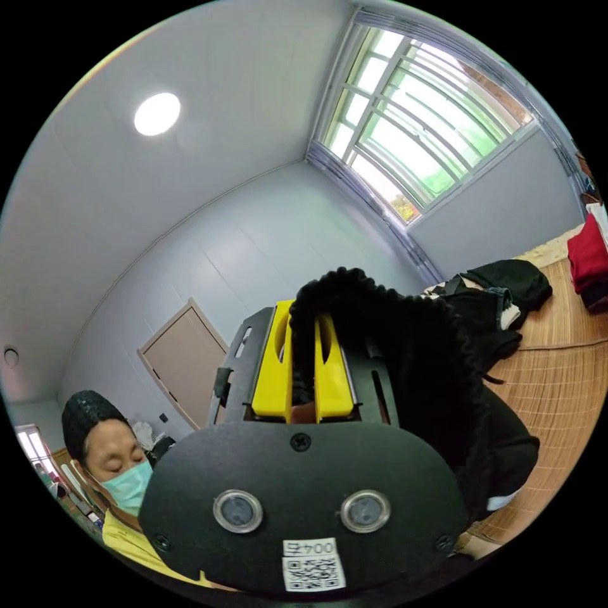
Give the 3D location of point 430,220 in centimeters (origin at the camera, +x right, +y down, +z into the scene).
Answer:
(142.9, -97.1, 152.6)

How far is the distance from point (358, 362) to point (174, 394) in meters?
2.290

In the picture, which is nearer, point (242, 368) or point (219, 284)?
point (242, 368)

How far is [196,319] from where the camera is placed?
1.696 m

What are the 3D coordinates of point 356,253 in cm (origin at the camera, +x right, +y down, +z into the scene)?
(66.5, -66.8, 206.6)

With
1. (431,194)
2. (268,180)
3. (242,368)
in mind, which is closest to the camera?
(242,368)

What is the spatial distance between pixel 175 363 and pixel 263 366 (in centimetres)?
214.2

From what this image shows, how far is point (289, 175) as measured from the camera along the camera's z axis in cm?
212.3

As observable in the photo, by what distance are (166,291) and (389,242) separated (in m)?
2.907

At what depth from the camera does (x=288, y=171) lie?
6.997 feet

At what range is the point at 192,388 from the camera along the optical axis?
5.192 ft

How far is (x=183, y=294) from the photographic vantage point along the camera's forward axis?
1717 millimetres

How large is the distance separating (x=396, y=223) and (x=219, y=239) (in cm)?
219.9

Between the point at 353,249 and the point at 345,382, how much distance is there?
222.2 centimetres

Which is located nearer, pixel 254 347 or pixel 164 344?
pixel 254 347

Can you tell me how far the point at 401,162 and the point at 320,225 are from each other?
4.214 ft

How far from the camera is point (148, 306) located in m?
1.624

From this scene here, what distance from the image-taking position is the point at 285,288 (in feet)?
6.168

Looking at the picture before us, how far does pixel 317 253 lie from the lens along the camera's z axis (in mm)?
1992

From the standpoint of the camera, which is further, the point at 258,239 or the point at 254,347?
the point at 258,239

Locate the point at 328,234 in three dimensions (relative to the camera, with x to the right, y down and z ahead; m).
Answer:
(0.310, -0.898, 2.053)

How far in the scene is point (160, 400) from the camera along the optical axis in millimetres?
1501

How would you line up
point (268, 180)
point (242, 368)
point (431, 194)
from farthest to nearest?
point (268, 180)
point (431, 194)
point (242, 368)
